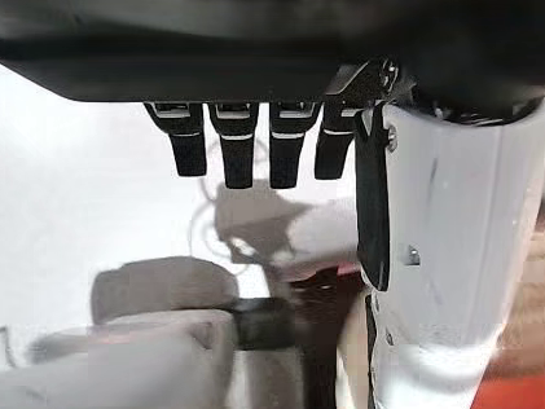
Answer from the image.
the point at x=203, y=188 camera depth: 0.524 meters
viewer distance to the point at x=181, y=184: 0.522 meters
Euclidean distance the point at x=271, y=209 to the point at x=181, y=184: 0.116 meters
